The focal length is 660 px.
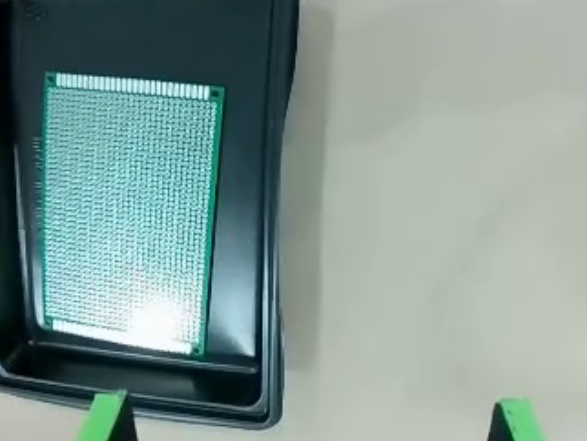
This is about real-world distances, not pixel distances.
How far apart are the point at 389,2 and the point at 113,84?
0.117 metres

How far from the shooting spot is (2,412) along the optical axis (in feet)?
1.038

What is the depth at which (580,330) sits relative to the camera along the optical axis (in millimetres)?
264

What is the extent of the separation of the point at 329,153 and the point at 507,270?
3.49 inches

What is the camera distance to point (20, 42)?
0.259 meters

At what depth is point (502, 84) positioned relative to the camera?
243 mm

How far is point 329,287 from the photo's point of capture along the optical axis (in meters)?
0.273

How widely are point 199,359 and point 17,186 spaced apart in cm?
11.4

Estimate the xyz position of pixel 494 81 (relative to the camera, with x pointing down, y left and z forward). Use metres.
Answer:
(-0.055, -0.078, 0.243)

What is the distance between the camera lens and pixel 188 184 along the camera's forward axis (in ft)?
0.878

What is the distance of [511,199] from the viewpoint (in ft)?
0.832

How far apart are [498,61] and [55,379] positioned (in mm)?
233

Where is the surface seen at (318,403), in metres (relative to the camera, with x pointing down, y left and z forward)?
(0.083, -0.011, 0.289)

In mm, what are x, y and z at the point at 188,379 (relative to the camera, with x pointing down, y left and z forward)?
(70, 46, 280)

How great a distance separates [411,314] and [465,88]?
97 mm

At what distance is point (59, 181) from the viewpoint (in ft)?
0.901

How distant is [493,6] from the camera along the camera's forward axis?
23.5 cm

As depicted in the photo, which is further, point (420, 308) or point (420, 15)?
point (420, 308)

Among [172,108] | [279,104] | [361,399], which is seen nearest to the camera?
[279,104]

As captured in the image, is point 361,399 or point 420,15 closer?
point 420,15

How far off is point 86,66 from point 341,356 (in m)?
0.166

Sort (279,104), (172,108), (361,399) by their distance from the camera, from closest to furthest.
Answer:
(279,104)
(172,108)
(361,399)
